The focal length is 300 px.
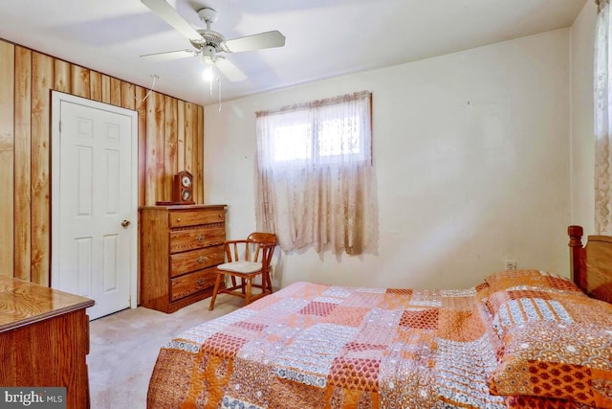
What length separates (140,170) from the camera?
3430 millimetres

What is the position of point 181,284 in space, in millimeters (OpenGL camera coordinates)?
(-1335, -859, -3252)

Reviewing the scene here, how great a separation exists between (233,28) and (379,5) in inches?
41.5

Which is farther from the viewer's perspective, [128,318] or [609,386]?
[128,318]

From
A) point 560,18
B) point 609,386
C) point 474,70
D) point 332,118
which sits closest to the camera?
point 609,386

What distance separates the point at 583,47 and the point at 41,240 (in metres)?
4.48

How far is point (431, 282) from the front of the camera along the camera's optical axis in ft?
9.25

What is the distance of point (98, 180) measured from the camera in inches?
120

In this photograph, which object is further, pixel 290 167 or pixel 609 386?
pixel 290 167

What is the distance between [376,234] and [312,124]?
134 centimetres

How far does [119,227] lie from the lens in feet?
10.6

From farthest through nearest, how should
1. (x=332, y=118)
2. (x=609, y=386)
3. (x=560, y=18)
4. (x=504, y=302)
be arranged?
(x=332, y=118) > (x=560, y=18) > (x=504, y=302) > (x=609, y=386)

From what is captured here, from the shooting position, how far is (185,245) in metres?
3.30

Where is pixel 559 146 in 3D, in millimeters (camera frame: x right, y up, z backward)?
(1989, 457, -2381)

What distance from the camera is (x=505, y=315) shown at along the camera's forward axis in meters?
1.27

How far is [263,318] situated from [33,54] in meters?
2.96

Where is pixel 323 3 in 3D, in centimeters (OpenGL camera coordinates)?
(12, 133, -201)

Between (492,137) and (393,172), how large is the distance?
869 millimetres

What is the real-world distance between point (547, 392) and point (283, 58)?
2.81 metres

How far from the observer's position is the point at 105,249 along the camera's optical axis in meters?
3.12

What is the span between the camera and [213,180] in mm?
4094

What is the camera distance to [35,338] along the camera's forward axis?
101 cm

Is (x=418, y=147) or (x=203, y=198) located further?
(x=203, y=198)
